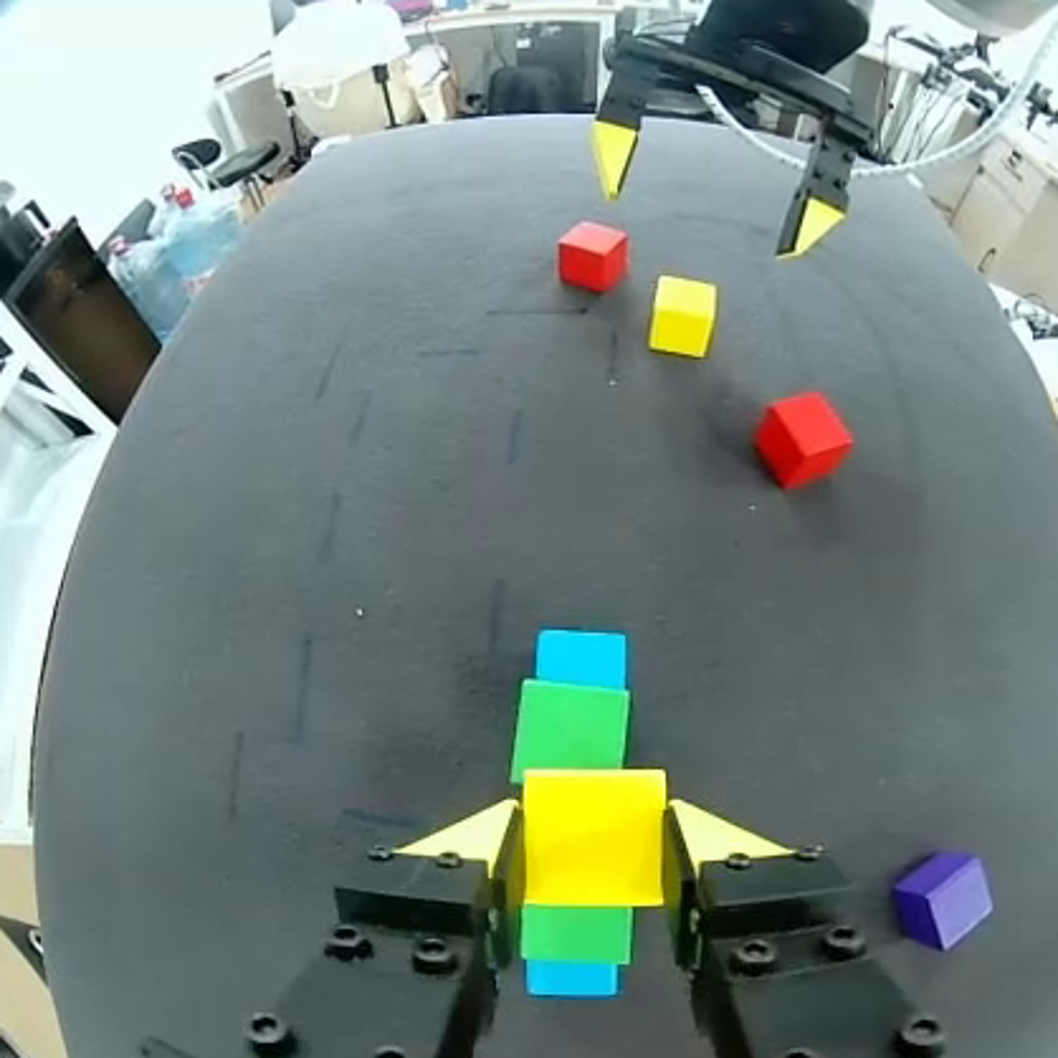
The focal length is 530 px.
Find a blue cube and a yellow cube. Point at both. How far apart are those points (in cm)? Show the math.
Blue cube: pixel (593, 659), depth: about 18.1 cm
Yellow cube: pixel (687, 304), depth: about 23.6 cm
Offset in the image plane: about 17.7 cm
Depth offset = 23.6 - 18.1 = 5.5 cm
Straight-line distance = sqrt(offset in the image plane^2 + depth offset^2) = sqrt(17.7^2 + 5.5^2) = 18.5 cm
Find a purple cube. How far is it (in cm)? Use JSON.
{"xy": [940, 899], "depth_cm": 15.3}
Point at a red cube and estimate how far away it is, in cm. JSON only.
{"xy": [806, 441], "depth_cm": 21.2}
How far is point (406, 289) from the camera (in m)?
0.282
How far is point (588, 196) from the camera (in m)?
0.320
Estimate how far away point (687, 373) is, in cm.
26.0
